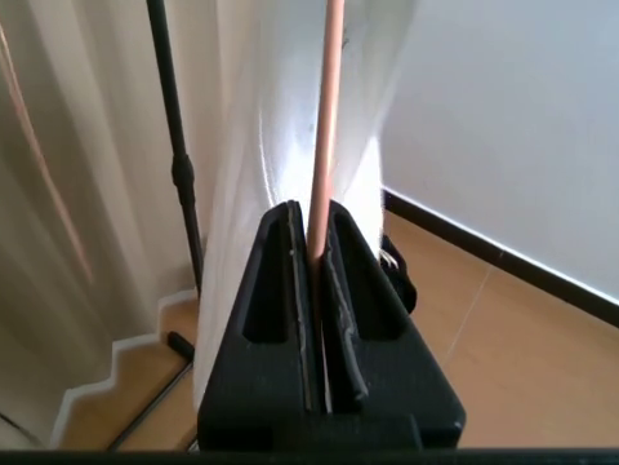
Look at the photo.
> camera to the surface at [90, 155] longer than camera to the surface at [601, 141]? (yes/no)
no
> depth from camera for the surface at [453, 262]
1.72 metres
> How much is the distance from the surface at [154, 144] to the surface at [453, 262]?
1.26 metres
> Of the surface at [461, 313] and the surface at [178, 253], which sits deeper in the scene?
the surface at [461, 313]
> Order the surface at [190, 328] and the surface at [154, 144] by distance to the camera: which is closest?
the surface at [154, 144]
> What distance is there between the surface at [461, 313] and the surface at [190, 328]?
0.96 metres
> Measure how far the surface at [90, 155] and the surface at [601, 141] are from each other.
1.39 metres
